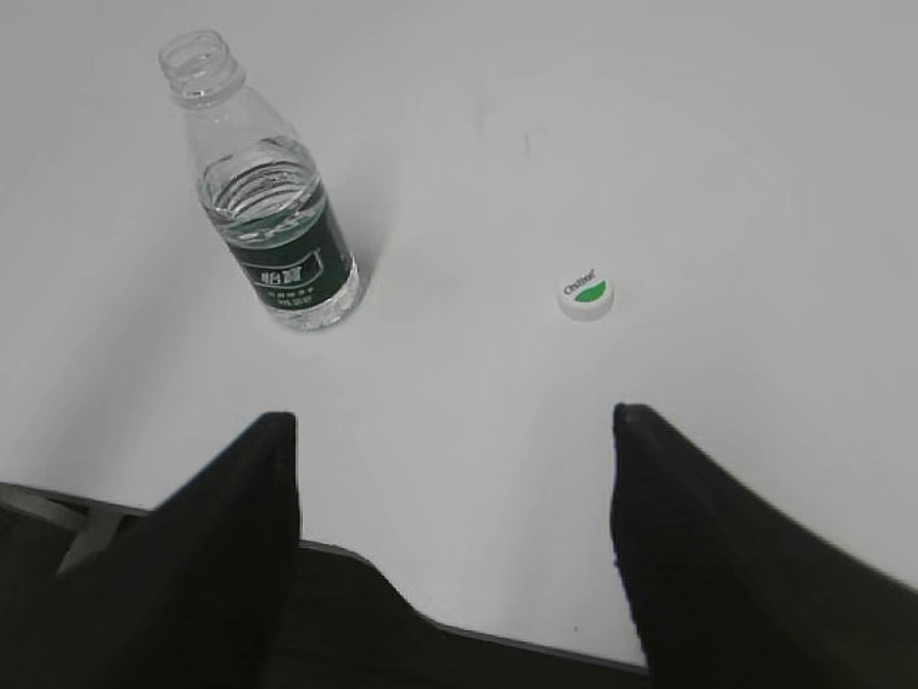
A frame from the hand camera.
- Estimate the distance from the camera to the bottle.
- 329 mm
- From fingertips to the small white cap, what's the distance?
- 278 mm
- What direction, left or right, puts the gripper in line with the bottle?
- left
